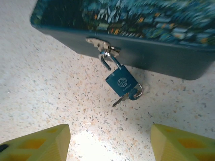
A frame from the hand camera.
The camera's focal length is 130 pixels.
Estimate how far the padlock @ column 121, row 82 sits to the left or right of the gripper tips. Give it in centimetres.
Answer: From here, 1.2 centimetres right.
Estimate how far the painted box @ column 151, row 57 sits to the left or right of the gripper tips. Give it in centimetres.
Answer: From here, 3.3 centimetres right.
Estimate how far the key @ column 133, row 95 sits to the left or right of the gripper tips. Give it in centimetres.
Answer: From here, 2.6 centimetres right.
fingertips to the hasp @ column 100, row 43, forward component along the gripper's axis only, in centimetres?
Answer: 4.2 centimetres or so.
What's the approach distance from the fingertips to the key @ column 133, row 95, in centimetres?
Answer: 5.4 centimetres or so.
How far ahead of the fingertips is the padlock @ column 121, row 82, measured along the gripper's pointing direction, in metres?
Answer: About 0.051 metres.
